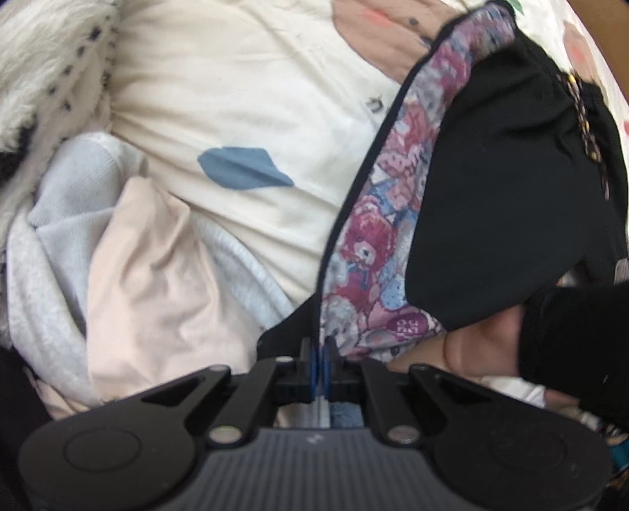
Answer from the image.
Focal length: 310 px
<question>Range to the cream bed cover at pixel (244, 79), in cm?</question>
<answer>It's roughly 22.9 cm from the lens.</answer>
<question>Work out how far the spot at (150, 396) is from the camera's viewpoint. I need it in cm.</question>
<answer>6.7 cm or so.</answer>
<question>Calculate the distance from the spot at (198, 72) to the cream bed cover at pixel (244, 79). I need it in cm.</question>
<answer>Best guess: 4.2 cm.</answer>
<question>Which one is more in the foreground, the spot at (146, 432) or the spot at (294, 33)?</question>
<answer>The spot at (146, 432) is the nearer one.</answer>
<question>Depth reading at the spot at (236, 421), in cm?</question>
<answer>6.1 cm.</answer>
